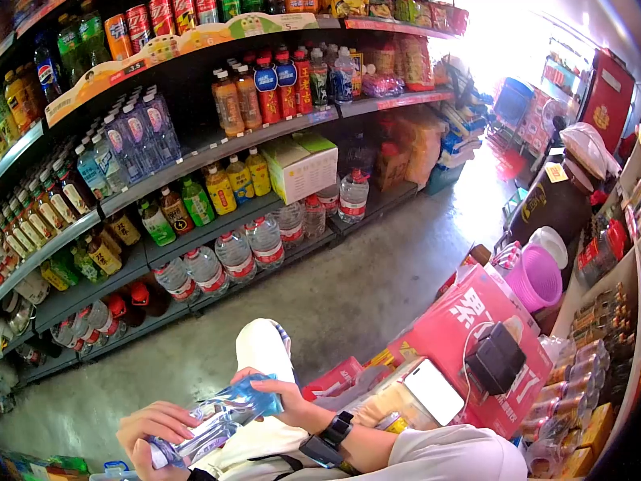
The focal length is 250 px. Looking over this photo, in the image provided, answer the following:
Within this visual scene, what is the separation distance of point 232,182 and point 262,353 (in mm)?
635

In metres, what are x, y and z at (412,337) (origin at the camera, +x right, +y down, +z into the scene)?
(0.199, 0.207, 0.476)

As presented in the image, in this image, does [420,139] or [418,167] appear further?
[418,167]

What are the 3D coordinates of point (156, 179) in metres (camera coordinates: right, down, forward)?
(-0.525, -0.193, 0.650)

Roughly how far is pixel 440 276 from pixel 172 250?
1514mm

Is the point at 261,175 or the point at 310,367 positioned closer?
the point at 261,175

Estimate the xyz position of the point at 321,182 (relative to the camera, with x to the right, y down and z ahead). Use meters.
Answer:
(0.004, -0.245, 1.025)

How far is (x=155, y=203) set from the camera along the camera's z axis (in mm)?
758

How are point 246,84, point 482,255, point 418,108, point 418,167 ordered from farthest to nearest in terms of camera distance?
point 418,167 → point 418,108 → point 482,255 → point 246,84

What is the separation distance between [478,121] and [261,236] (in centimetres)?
161.6

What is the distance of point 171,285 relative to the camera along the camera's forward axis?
99.6cm

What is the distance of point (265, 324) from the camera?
2.204ft

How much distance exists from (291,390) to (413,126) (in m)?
1.564

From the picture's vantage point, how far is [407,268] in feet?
4.753

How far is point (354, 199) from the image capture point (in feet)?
4.287

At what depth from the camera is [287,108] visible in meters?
0.740

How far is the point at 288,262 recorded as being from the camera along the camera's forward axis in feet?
4.711

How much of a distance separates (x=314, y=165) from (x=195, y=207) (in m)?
0.493

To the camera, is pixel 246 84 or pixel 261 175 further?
pixel 261 175

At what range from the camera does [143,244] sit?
2.752 feet

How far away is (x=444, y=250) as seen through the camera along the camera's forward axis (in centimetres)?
153.1

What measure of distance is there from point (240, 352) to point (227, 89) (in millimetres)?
760

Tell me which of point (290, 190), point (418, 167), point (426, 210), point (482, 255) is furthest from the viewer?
point (426, 210)
